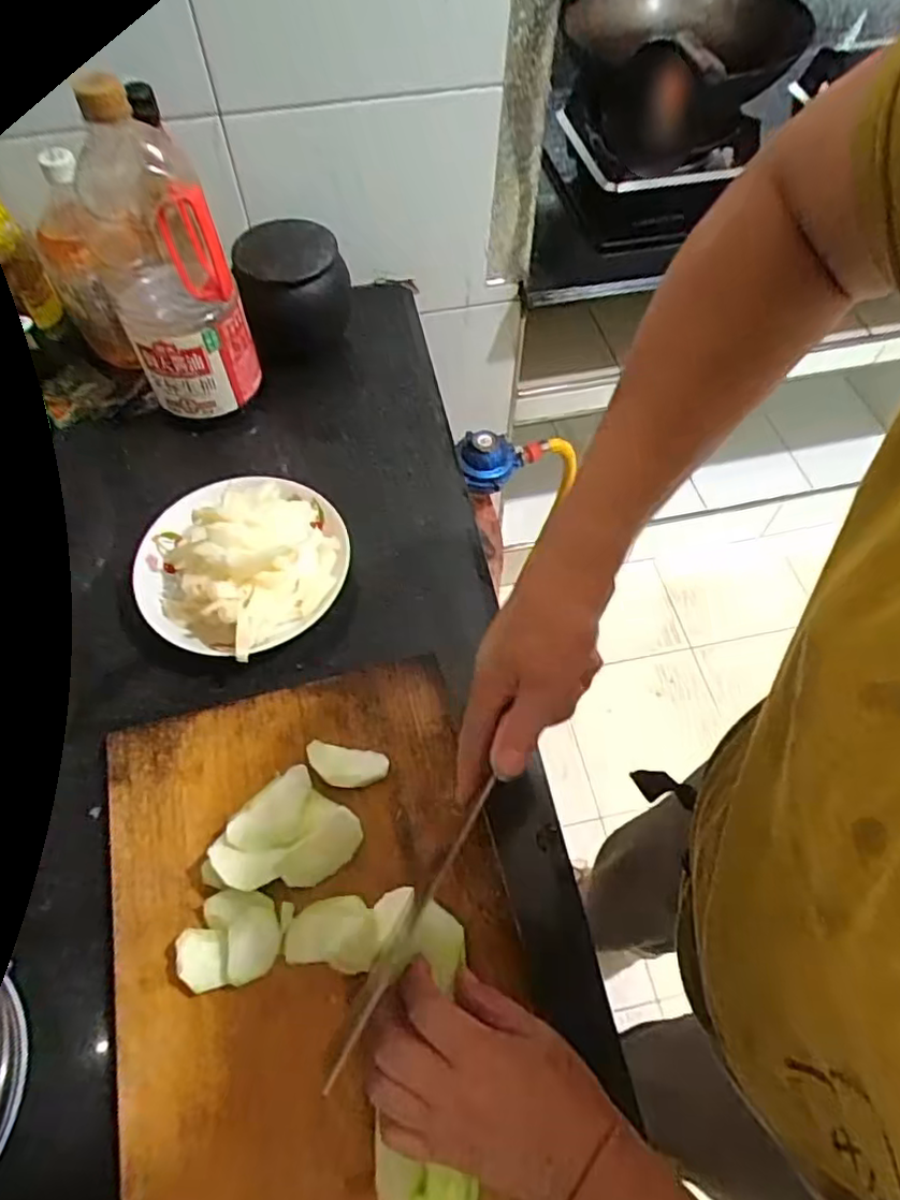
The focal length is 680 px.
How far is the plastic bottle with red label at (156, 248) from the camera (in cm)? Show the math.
Edges: (95, 72), (217, 418)
True size ≈ 32.6 cm
Apparent size = √((217 − 95)² + (418 − 72)²) = 367 px
Distance = focal length × true size / apparent size = 680 × 32.6 / 367 = 60.4 cm
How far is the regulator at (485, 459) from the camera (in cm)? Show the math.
Edges: (458, 462), (523, 462)
True size ≈ 8.1 cm
Apparent size = 523 − 458 = 65 px
Distance = focal length × true size / apparent size = 680 × 8.1 / 65 = 84.7 cm
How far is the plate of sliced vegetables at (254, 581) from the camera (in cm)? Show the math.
Edges: (131, 570), (349, 570)
True size ≈ 18.6 cm
Apparent size = 349 − 131 = 218 px
Distance = focal length × true size / apparent size = 680 × 18.6 / 218 = 58.0 cm
